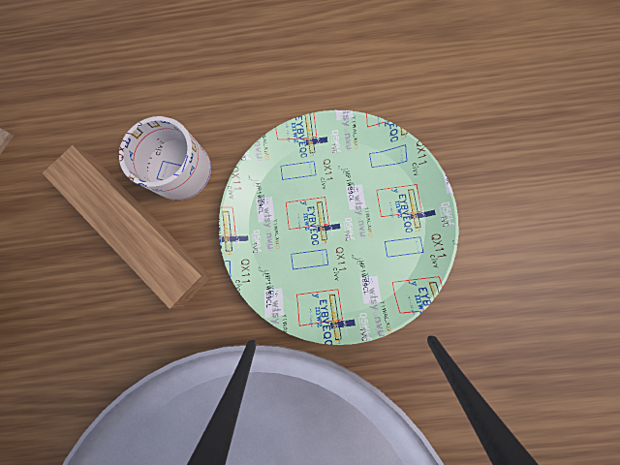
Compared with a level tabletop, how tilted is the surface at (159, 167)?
about 0 degrees

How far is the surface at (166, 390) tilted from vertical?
about 63 degrees

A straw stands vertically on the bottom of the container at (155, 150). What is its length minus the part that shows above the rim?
about 2.3 centimeters

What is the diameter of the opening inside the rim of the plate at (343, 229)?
about 14.2 centimeters

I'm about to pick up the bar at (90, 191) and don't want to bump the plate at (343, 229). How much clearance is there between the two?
about 1.4 centimeters

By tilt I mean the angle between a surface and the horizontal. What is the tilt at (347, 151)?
about 0 degrees

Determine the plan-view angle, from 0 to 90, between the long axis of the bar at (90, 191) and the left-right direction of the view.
about 43 degrees

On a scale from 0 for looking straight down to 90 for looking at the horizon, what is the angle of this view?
about 10 degrees

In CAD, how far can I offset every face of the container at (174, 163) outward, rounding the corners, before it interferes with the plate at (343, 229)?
about 1.8 centimeters

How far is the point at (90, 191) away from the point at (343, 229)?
about 16.0 centimeters

